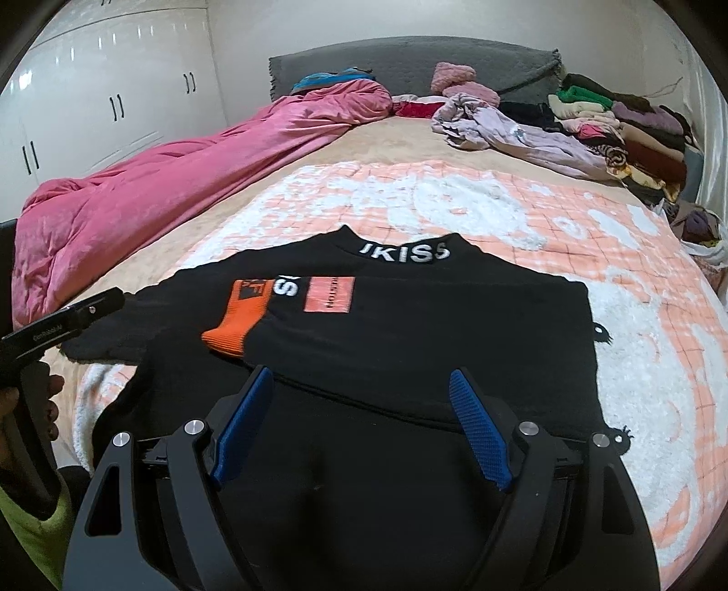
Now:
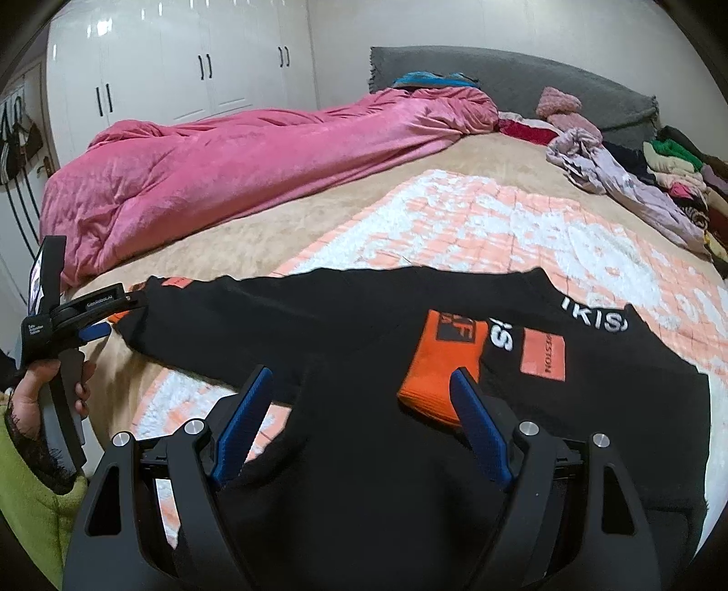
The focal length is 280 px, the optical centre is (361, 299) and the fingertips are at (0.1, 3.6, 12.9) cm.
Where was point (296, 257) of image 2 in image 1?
[172, 267]
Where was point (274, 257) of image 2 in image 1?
[159, 271]
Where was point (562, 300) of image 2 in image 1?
[362, 246]
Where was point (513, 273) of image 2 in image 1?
[316, 236]
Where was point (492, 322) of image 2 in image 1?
[280, 277]
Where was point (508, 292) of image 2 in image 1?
[306, 252]
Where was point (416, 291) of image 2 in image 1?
[235, 269]
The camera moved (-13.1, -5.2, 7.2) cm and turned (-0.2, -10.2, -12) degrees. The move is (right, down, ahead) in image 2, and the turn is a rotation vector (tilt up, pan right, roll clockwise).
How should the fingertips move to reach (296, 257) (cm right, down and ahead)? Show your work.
Same point in image 1: (172, 267)
Lens distortion: too large to triangulate
Depth by eye ≈ 33.5 cm
Right of the camera ≈ -8.0 cm
Down from the camera ≈ -5.1 cm
Offset = (right, down, depth) − fingertips = (-8.0, -5.1, 33.5) − (0.1, 3.6, 12.9) = (-8.1, -8.7, 20.6) cm
If I closed now, would that point be between the fingertips? no
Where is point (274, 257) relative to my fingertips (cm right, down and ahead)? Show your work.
Same point in image 1: (159, 271)
Lens distortion: too large to triangulate
Depth by eye ≈ 34.6 cm
Right of the camera ≈ -11.3 cm
Down from the camera ≈ -5.4 cm
Offset = (right, down, depth) − fingertips = (-11.3, -5.4, 34.6) − (0.1, 3.6, 12.9) = (-11.4, -9.0, 21.7) cm
If I closed now, would that point be between the fingertips? no
